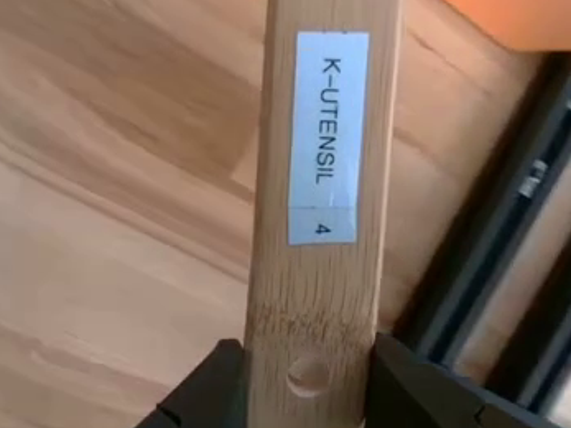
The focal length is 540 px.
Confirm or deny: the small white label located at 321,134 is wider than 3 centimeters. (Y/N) N.
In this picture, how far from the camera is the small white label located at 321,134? ~9.1 centimeters.
